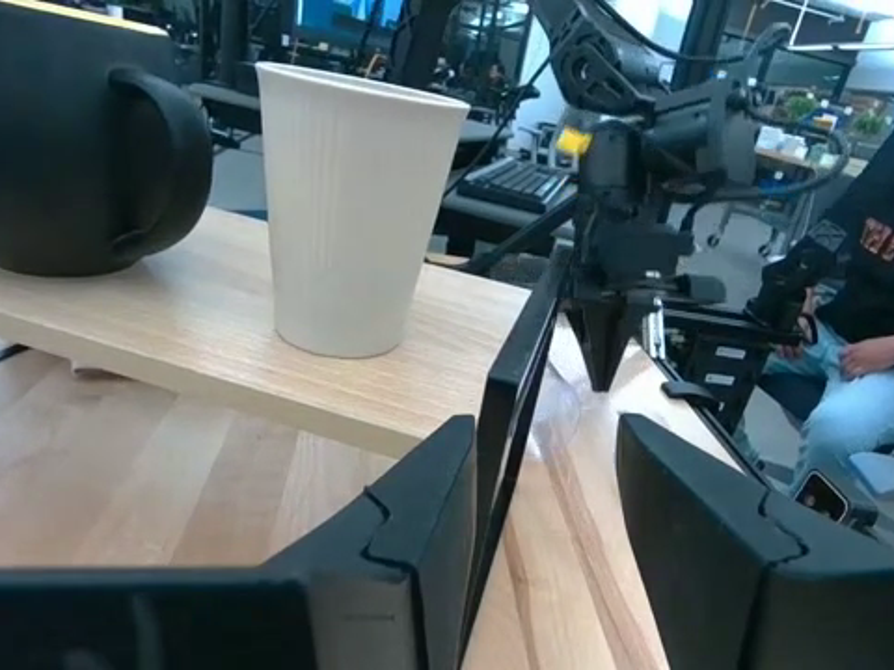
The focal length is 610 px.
1. If a visual-servo error is the handle located at [185, 185]'s pixel position minus the cup located at [360, 133]'s, does the x part of that error point left or right?
left
2. If the arm must approach the cup located at [360, 133] from the side without crossing over the handle located at [185, 185] in the image, should it come from the right or left?
right
